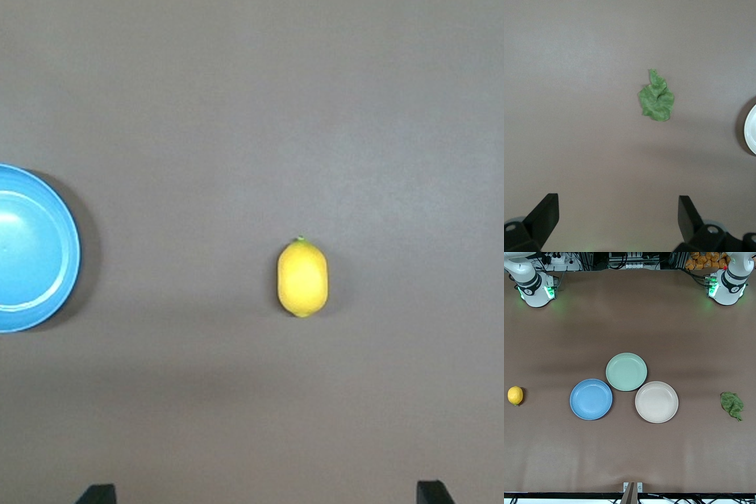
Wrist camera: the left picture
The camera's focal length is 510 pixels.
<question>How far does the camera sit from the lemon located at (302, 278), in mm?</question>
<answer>About 567mm.</answer>
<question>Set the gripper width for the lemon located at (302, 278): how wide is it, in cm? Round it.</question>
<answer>About 6cm.</answer>
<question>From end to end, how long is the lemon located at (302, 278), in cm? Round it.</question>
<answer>About 9cm.</answer>
